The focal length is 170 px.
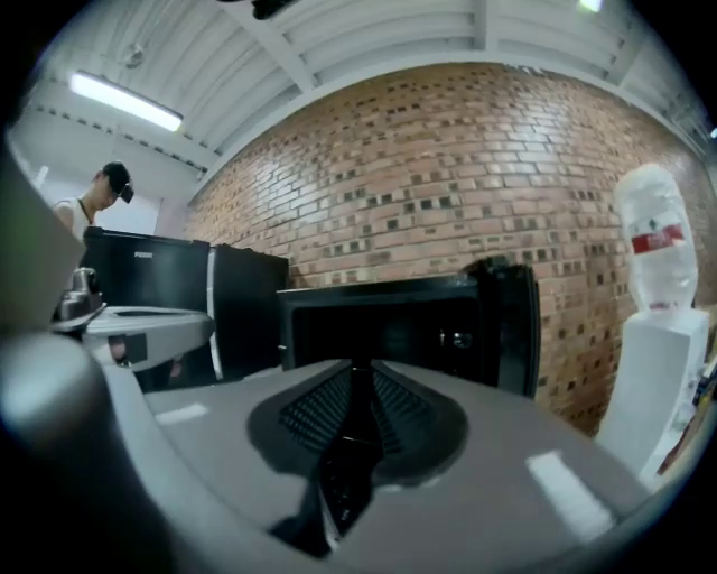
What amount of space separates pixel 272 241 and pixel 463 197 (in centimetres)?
86.2

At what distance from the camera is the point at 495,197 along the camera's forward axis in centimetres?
45.6

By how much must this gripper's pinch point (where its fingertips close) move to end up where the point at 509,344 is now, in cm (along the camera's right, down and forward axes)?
(16.9, 1.5, 3.6)

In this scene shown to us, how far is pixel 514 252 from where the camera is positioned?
0.43 meters

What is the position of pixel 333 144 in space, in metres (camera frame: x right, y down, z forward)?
(-0.136, -0.692, 0.702)

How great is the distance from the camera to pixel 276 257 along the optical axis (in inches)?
25.64

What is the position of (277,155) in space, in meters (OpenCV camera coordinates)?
(-0.524, -0.800, 0.852)

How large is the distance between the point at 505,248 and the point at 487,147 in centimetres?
41.5

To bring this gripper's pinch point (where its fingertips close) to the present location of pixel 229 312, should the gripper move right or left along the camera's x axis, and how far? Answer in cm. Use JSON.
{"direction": "left", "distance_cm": 41.0}

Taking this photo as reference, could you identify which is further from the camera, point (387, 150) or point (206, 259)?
point (387, 150)

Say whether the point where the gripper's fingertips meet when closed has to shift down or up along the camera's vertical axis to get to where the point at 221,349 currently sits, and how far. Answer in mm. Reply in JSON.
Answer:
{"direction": "down", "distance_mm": 153}

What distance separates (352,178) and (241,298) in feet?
2.08

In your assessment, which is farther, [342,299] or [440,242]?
[440,242]

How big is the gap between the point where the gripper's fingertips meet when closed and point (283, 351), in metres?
0.23

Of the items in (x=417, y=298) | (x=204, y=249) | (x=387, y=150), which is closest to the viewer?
(x=417, y=298)

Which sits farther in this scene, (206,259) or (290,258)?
(290,258)

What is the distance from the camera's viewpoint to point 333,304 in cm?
25.8

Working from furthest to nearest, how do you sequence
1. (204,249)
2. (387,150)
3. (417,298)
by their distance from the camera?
(387,150) → (204,249) → (417,298)

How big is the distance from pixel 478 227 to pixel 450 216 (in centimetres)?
10.0

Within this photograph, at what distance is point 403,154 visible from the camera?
57.7 cm

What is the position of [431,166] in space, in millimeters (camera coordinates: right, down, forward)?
(269, -438, 537)

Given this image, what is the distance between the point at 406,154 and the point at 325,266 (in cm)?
56.5

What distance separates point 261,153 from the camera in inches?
36.43

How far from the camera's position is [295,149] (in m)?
0.80

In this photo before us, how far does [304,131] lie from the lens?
78.9cm

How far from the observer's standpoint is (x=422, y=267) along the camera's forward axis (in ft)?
1.78

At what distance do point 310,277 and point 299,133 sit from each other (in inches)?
35.57
